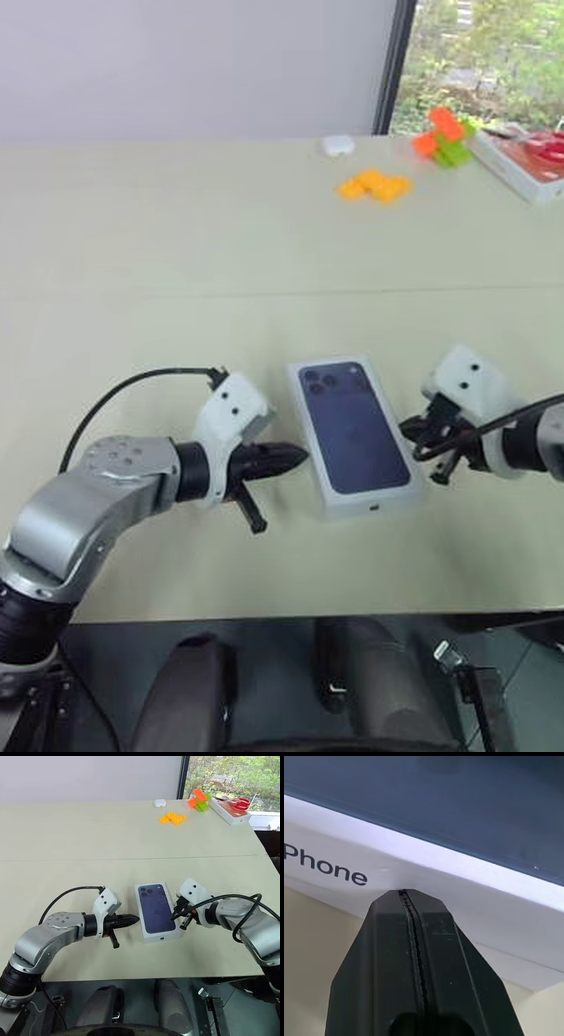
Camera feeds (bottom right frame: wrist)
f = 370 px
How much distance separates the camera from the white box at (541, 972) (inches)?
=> It's 4.7 inches away.
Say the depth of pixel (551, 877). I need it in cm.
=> Maybe 9.7 centimetres.
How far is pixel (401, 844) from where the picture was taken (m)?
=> That's 0.091 metres.
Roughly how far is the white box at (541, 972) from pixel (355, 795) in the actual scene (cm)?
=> Estimated: 7.6 centimetres.
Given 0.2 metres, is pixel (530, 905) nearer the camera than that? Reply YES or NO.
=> YES
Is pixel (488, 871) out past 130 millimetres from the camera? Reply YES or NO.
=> NO
